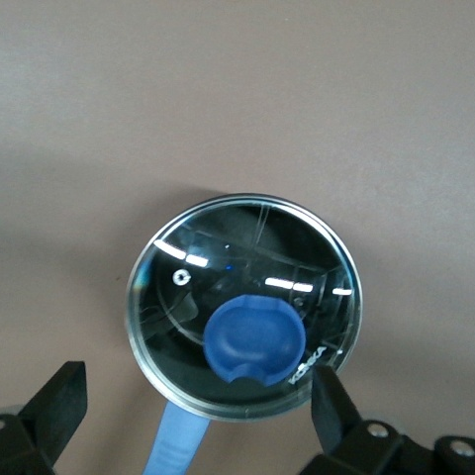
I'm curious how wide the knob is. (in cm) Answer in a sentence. The real-world width of the knob is close to 6.0 cm.
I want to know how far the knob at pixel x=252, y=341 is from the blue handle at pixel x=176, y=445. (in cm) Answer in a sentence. A straight line from the knob to the blue handle would be 12.6 cm long.
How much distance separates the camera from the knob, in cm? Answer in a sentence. The depth at the knob is 22.4 cm.
